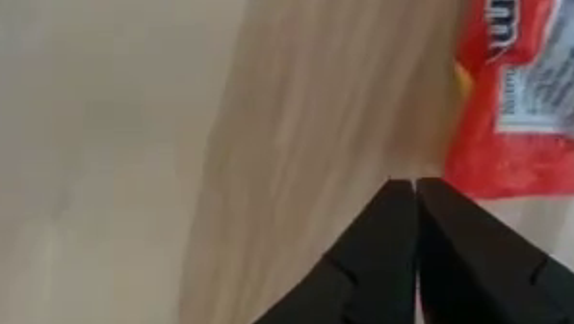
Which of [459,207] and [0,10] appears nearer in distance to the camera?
[459,207]

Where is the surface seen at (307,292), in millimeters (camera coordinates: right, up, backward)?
(2, -14, -68)

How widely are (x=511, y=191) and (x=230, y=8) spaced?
7.3cm

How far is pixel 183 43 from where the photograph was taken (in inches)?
5.13

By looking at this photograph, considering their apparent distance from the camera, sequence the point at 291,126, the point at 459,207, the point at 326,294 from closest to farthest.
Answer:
1. the point at 326,294
2. the point at 459,207
3. the point at 291,126

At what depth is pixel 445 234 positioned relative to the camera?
82 mm

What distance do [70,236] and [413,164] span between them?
3.10 inches

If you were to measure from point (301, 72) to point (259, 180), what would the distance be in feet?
0.085

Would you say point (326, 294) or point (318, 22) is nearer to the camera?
point (326, 294)

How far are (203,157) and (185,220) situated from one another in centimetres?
1.4

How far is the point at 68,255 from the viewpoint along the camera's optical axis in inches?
5.27

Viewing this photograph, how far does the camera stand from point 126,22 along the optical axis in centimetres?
12.6

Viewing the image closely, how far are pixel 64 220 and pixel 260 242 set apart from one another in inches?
1.63

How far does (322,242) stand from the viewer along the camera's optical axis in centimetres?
15.1

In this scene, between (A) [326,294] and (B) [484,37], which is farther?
(B) [484,37]

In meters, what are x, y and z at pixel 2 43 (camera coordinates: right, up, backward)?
(-0.052, 0.022, -0.120)

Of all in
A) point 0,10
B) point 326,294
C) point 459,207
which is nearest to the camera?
point 326,294

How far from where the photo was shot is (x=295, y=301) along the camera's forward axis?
66 millimetres

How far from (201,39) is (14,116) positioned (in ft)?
0.125

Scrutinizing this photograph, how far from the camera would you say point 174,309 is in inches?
5.65

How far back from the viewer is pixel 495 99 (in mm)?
126

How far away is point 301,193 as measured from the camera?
14.7 centimetres

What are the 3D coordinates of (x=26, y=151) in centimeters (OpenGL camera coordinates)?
(-4.9, 0.2, -12.6)
